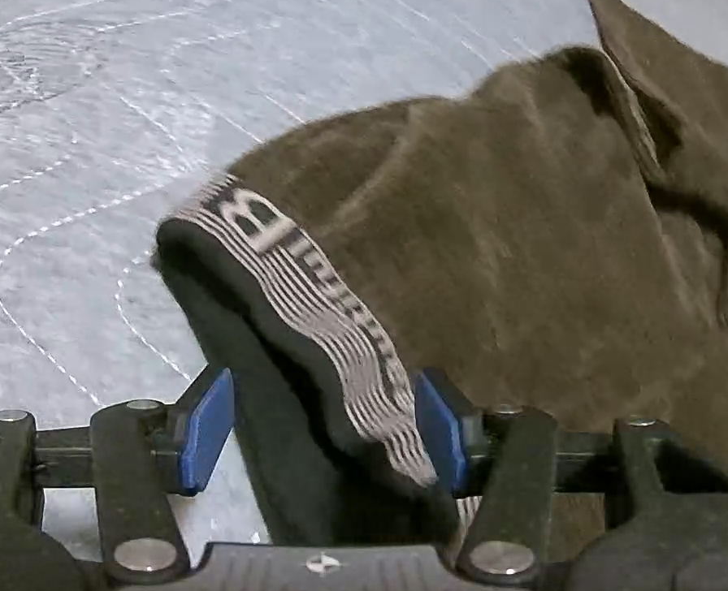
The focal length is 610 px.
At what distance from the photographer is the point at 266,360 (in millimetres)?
224

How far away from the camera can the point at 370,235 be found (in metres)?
0.251

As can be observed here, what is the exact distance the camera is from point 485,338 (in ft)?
0.854

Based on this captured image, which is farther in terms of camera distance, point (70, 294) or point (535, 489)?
point (70, 294)

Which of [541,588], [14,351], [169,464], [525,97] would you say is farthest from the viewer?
[525,97]

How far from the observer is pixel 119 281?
0.773ft

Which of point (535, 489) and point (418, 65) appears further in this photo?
point (418, 65)

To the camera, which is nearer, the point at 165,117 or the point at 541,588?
the point at 541,588

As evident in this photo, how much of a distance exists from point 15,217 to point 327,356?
0.147 metres

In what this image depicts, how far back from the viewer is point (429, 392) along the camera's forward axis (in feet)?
0.413

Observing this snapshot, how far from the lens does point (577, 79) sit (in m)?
0.452

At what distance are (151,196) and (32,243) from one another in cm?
6.0

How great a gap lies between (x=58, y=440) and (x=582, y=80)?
1.548ft

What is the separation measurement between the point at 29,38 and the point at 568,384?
336 millimetres

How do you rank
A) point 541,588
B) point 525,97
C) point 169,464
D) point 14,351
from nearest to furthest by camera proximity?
point 541,588 < point 169,464 < point 14,351 < point 525,97

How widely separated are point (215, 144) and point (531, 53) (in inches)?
12.15

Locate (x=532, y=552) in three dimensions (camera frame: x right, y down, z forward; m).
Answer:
(0.020, 0.031, 0.066)

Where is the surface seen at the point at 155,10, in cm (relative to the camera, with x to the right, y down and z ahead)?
(-12.9, -17.5, 33.3)

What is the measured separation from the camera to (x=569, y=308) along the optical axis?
29.4 centimetres

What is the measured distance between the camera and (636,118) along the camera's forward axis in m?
0.412

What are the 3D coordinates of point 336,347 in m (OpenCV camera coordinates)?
(-0.010, 0.019, 0.219)

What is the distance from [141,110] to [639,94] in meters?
0.371

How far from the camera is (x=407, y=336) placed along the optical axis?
240 millimetres
